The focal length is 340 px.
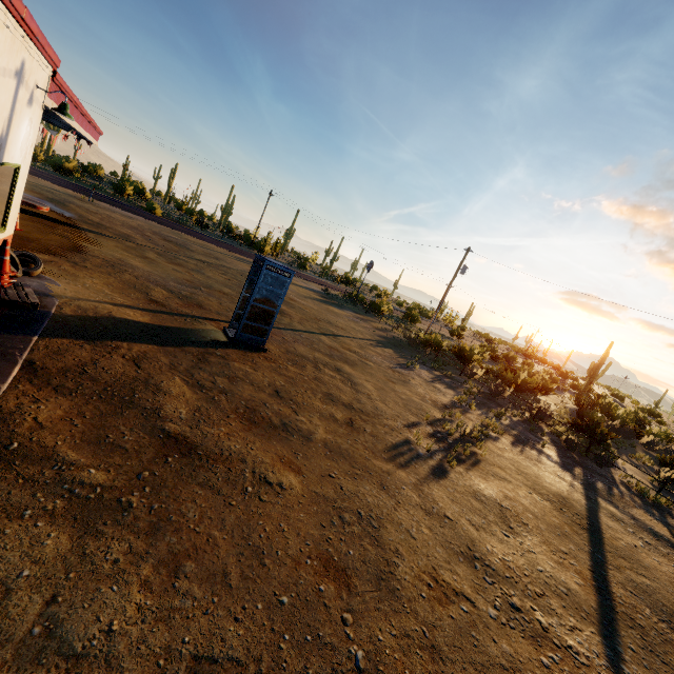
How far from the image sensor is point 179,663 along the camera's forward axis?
2691 mm

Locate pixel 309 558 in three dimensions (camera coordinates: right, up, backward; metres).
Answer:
(-0.34, -2.73, -4.16)

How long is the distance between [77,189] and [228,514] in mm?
33863

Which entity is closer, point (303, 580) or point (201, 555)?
point (201, 555)

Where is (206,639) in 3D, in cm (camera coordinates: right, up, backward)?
(-112, -261, -291)

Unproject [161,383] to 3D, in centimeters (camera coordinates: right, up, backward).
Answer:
(-334, -89, -642)

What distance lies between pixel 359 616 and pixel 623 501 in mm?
13045

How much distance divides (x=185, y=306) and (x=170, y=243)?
13.9 meters

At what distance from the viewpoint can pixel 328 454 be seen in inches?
263

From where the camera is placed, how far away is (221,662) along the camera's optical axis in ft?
9.21

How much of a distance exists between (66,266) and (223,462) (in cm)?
924

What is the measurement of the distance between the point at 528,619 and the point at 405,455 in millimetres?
3636

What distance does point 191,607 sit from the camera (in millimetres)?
3098

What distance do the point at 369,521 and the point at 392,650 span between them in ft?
5.82

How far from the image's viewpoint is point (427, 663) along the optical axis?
3533 millimetres

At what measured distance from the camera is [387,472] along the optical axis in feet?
22.8

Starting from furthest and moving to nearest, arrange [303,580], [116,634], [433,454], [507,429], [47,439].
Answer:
[507,429] → [433,454] → [47,439] → [303,580] → [116,634]

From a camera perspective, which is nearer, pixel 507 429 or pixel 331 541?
pixel 331 541

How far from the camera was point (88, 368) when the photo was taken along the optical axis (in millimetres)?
5895

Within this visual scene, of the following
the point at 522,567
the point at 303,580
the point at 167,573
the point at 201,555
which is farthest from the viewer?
the point at 522,567

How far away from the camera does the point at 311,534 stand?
179 inches

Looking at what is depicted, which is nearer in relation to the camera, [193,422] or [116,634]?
[116,634]

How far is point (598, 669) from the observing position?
14.5 ft
